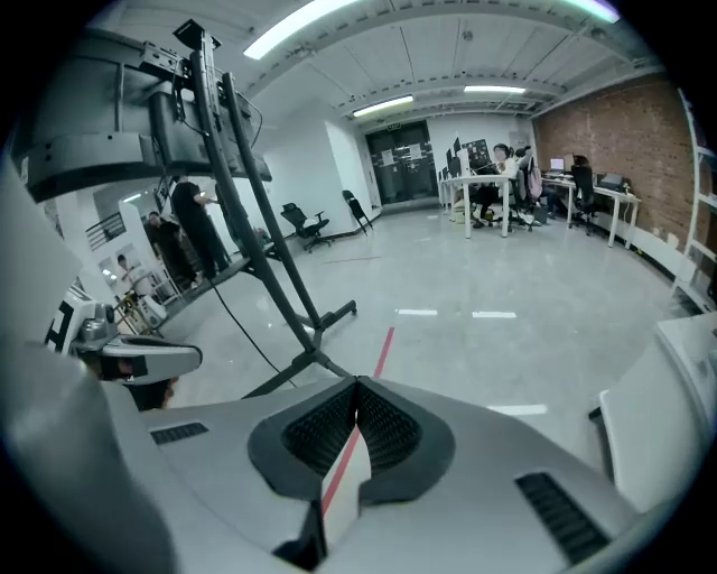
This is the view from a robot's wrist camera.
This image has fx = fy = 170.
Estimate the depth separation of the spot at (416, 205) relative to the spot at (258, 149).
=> 1.64 metres behind.
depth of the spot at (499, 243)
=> The depth is 1.59 metres.
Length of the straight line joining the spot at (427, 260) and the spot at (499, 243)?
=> roughly 0.96 metres
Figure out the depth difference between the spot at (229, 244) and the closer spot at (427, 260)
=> I'd say 1.84 metres.
